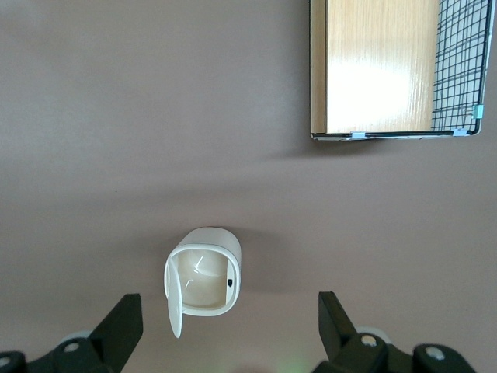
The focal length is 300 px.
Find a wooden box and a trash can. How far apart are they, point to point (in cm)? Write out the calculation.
Wooden box: pixel (380, 66), depth ≈ 42.8 cm
Trash can: pixel (202, 281), depth ≈ 55.8 cm
Difference in the image plane ≈ 44.7 cm
Depth difference = 55.8 − 42.8 = 13.0 cm
Total distance = √(difference in the image plane² + depth difference²) = √(44.7² + 13.0²) = 46.6 cm
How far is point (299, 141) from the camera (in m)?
0.598
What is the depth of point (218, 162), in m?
0.610
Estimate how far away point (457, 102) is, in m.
0.380
